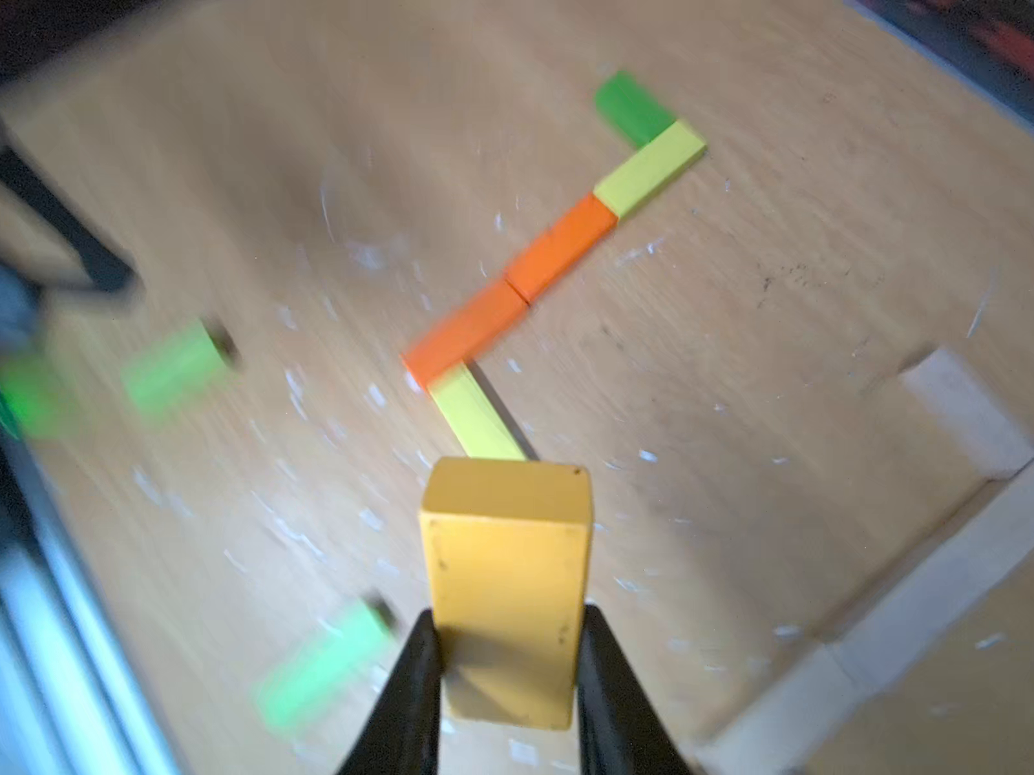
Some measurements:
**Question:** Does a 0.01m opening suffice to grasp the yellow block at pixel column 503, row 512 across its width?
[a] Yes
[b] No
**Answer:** [b] No

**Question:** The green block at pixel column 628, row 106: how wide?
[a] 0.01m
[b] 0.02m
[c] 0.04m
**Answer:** [c] 0.04m

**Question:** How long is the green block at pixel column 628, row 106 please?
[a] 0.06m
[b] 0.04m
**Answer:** [a] 0.06m

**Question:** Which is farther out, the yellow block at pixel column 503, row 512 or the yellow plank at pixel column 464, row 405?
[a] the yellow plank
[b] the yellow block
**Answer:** [a] the yellow plank

